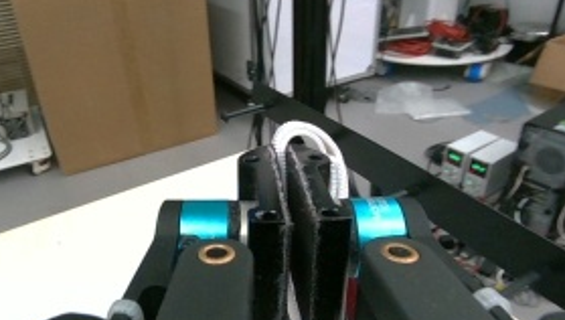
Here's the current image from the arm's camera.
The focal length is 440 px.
how about the point at <462, 104>, is it farther than 6.1 meters from the camera
(Y/N) N
Could you estimate how far the point at <424, 167> is from the camera? I need it in m. Tell me briefly. Approximately 1.89 meters.
The point at <134, 152> is how far from the camera? I need it in m. Tell me briefly. About 1.95 meters.
How far away does the point at <519, 118> sit from the point where this was shot? I need it in m. Answer in a sentence. Its depth is about 2.28 meters.
In this image, which is closer: the point at <102, 140> or the point at <541, 69>? Tell me briefly. Should be the point at <102, 140>.
Tell me the distance from the viewpoint to the point at <351, 31>. I need it in m. Tell me briefly. Close to 2.38 meters.
